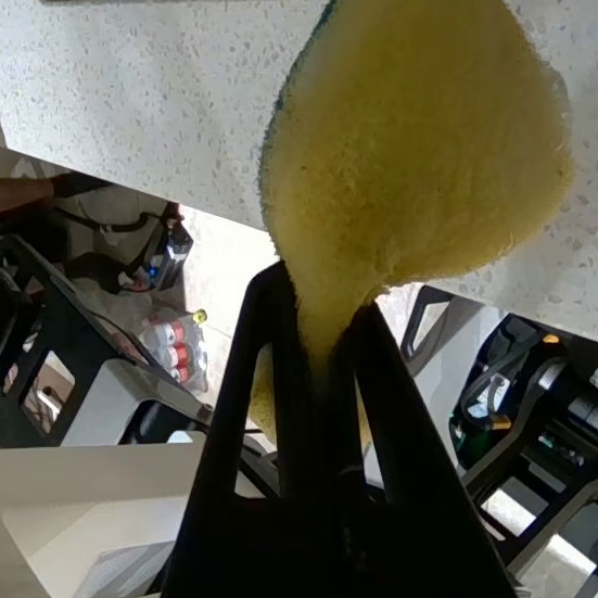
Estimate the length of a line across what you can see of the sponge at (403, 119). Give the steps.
Real span ≈ 5.0 cm
Opposite edges: (263, 211), (527, 38)
Apparent span = √((527 - 263)² + (211 - 38)²) = 316 px
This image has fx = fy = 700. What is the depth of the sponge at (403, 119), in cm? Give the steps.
Depth = focal length · real span / apparent span = 700 · 5.0 / 316 = 11.1 cm
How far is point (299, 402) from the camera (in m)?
0.097
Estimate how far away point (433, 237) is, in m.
0.108
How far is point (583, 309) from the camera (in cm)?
21.1
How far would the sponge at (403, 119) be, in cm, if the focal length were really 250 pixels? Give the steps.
Depth = focal length · real span / apparent span = 250 · 5.0 / 316 = 4.0 cm
